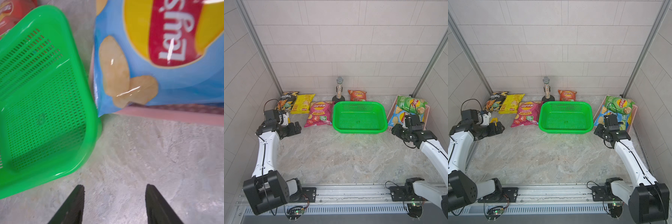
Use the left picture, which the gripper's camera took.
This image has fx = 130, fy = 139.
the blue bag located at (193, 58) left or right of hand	Right
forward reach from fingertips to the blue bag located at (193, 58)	4.5 centimeters
